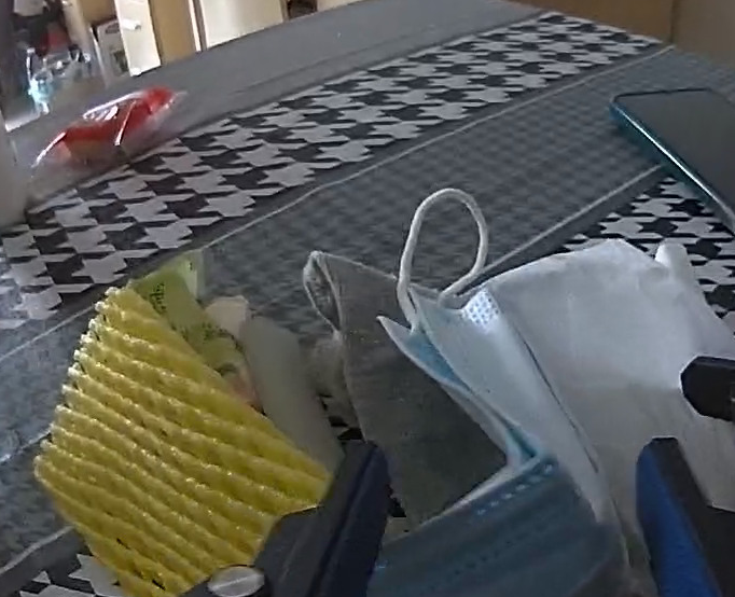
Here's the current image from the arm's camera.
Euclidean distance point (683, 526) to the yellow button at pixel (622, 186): Not in view
measured distance point (290, 101) to point (380, 463): 35.0 cm
nearest to cam (point (556, 585)|point (573, 223)): Point (556, 585)
can see the grey cloth: Yep
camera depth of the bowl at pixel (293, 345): Can't see any bowl
